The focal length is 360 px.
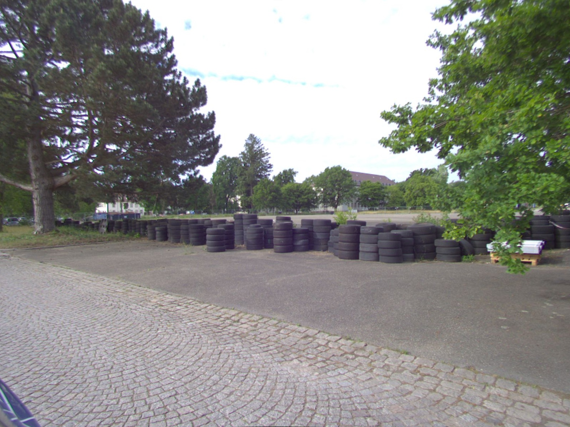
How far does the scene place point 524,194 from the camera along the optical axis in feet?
12.3

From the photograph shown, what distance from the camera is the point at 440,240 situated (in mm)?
10170

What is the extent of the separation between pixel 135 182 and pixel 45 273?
51.2 ft

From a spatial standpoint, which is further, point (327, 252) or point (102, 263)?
point (327, 252)

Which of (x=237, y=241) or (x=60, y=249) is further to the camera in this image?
(x=60, y=249)

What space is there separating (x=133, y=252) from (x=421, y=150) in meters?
11.5

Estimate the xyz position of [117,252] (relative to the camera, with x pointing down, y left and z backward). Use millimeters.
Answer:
(1501, 6595, -13901)

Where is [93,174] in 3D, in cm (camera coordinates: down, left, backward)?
(-160, 803, -1479)

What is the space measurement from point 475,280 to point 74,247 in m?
17.4

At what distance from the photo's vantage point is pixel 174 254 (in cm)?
1220

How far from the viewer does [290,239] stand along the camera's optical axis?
12.1 metres

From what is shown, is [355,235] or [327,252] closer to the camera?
[355,235]

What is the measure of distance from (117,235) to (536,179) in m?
23.4

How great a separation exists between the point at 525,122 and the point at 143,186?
25.2 meters

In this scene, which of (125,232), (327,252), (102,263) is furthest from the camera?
(125,232)

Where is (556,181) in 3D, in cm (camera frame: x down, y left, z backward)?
(-31, -270, -356)

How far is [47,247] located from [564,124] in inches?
770

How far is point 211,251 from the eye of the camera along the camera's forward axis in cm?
1255

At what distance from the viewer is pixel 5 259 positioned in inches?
510

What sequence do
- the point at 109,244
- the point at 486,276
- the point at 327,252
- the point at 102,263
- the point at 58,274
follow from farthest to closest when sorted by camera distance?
the point at 109,244 > the point at 327,252 > the point at 102,263 > the point at 58,274 > the point at 486,276

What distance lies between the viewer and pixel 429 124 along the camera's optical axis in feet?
17.1

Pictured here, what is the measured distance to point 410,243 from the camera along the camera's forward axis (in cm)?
995

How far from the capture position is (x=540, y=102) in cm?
374
